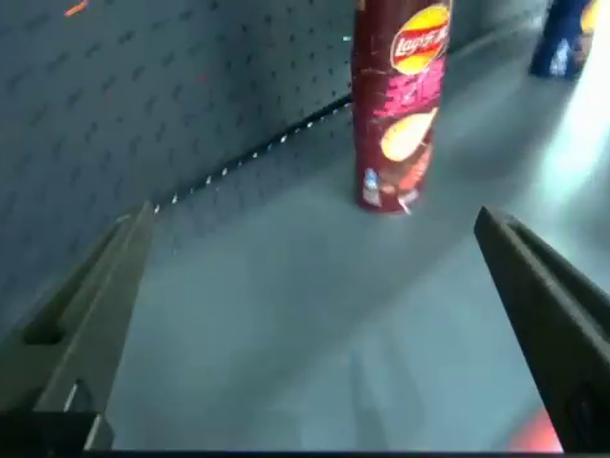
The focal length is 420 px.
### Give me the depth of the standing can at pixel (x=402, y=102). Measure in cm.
32.4 centimetres

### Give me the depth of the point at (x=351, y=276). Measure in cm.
36.6 centimetres

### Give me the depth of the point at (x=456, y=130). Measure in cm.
50.1 centimetres

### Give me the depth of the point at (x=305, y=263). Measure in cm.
37.9 centimetres

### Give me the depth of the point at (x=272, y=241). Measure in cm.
40.2 centimetres

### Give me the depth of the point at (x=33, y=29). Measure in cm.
28.9 centimetres

